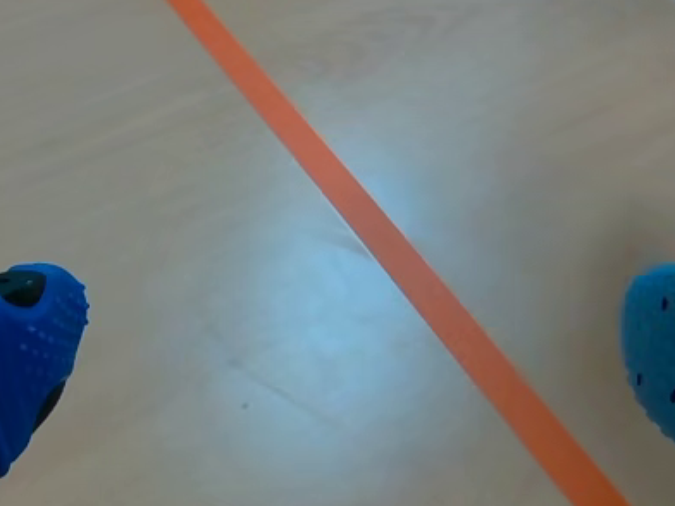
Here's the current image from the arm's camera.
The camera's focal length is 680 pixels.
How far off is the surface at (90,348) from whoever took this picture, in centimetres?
approximately 29.8 cm
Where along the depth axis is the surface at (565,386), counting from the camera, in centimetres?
approximately 29.9 cm
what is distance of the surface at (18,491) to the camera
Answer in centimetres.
approximately 26.4 cm
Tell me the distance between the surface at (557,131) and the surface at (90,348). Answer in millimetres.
approximately 267 mm
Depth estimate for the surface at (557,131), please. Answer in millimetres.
approximately 377 mm
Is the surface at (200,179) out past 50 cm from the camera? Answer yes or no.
no
